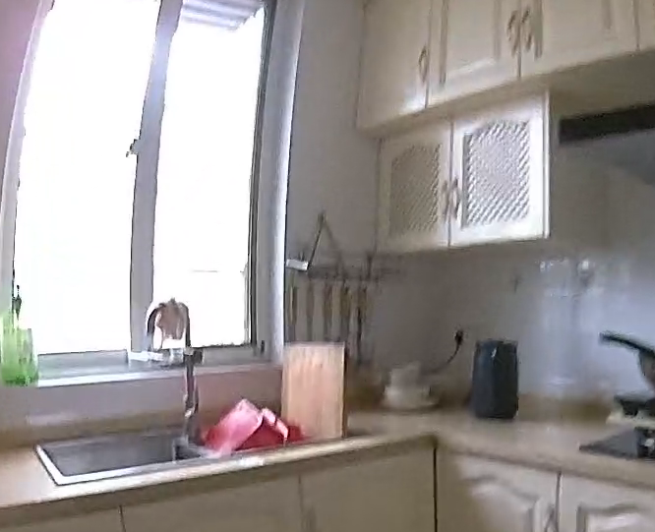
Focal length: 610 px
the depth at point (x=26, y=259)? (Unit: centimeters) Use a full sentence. The camera is separated from point (x=26, y=259) by 183.8 cm.
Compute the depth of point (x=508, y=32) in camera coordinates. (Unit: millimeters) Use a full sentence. The camera sees point (x=508, y=32) at a depth of 1823 mm.
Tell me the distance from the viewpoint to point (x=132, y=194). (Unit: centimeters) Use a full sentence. Measured from the camera, point (x=132, y=194) is 206.9 cm away.
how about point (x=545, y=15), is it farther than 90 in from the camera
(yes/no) no
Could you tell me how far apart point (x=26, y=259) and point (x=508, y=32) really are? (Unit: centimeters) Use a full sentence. Point (x=508, y=32) lies at a distance from point (x=26, y=259) of about 165.6 cm.
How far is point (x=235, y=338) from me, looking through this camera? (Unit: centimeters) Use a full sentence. In this image, the depth of point (x=235, y=338) is roughly 224.8 cm.
